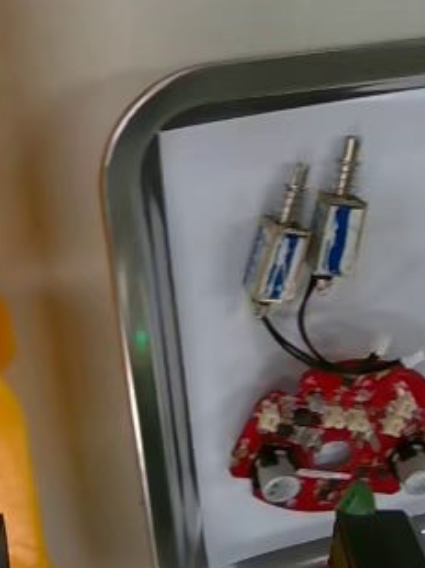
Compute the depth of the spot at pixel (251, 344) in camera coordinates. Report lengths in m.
0.300 metres
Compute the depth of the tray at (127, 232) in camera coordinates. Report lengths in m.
0.238 metres
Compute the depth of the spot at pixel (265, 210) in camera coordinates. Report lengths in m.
0.274 metres
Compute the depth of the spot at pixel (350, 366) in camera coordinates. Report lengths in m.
0.298 metres
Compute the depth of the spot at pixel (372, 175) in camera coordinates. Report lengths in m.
0.278 metres
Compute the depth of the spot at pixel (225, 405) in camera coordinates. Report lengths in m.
0.311 metres
